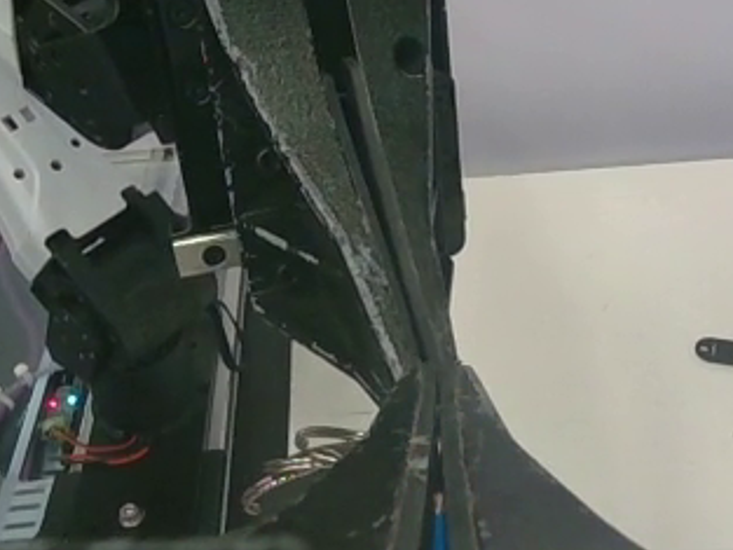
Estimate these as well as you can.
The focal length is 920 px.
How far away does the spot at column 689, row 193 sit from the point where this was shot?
72.3 cm.
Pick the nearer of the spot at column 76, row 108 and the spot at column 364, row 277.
The spot at column 364, row 277 is nearer.
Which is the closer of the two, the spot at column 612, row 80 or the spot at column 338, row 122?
The spot at column 338, row 122 is nearer the lens.
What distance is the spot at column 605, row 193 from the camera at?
Somewhere near 73.1 cm.
